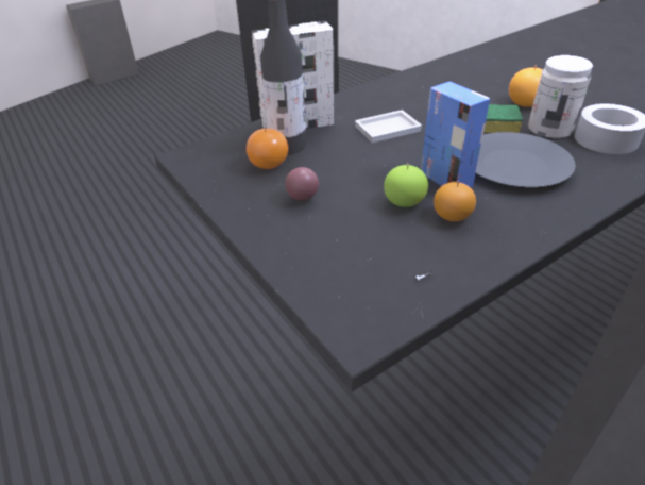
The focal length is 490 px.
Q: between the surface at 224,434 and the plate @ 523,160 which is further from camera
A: The surface at 224,434
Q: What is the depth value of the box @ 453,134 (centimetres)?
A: Approx. 79 cm
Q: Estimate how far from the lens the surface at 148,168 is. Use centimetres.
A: Approx. 265 cm
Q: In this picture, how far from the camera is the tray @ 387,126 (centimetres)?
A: Approx. 104 cm
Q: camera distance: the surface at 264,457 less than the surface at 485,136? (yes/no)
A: No
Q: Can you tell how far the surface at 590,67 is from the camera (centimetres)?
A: Approx. 90 cm
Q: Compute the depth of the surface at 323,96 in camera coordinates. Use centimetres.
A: Approx. 101 cm
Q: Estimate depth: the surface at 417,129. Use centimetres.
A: Approx. 101 cm
